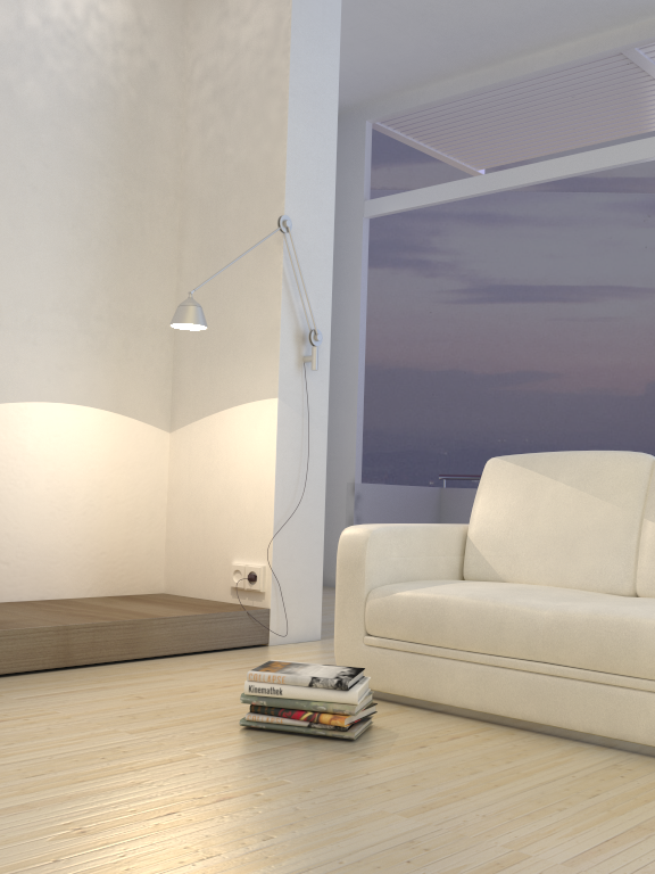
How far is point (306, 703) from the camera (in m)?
2.870
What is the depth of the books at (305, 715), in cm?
287.4
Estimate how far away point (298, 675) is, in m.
2.877
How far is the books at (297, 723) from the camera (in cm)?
288.4
